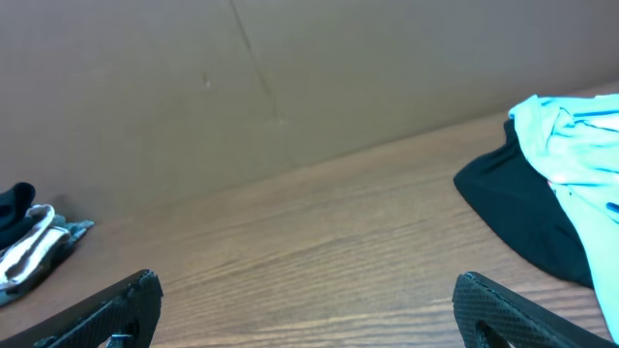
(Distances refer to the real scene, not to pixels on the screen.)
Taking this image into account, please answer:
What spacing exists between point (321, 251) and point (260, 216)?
167mm

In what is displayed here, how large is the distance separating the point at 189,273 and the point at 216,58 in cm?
35.7

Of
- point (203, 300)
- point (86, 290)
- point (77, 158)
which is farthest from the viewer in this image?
point (77, 158)

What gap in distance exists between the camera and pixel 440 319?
0.871ft

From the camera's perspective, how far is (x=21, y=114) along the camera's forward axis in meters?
0.62

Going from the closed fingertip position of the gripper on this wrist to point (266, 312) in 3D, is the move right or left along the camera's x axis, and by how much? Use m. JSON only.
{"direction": "left", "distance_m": 0.043}

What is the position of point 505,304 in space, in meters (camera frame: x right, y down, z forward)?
(0.046, 0.030, 0.072)

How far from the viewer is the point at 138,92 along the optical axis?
23.04 inches

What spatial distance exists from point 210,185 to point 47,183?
38.1 centimetres

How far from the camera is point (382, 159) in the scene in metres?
0.56

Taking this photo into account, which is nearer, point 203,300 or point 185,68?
point 203,300

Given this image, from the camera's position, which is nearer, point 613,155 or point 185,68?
point 613,155

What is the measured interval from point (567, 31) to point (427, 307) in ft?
1.69

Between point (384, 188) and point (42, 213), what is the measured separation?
699 millimetres

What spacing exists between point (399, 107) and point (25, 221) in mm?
750

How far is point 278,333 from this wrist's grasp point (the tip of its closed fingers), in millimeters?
250

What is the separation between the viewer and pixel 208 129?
2.027ft

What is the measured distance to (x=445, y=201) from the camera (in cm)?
40.1

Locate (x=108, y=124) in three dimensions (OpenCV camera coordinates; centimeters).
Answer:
(-39.6, -9.7, 62.2)

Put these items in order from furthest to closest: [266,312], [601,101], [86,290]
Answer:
[86,290]
[601,101]
[266,312]

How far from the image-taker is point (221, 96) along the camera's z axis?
0.58 m

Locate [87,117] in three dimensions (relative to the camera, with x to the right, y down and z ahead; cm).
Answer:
(-43.5, -10.9, 61.7)

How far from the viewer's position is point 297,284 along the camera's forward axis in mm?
359

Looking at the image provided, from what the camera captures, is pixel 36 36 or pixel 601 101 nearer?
pixel 601 101

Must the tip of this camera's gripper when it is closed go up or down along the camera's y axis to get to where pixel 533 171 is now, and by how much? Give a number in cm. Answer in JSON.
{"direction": "up", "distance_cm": 3.6}

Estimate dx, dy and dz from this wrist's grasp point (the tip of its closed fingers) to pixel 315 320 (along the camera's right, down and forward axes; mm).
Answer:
(9, 111, 213)

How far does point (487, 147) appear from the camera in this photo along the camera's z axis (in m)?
0.48
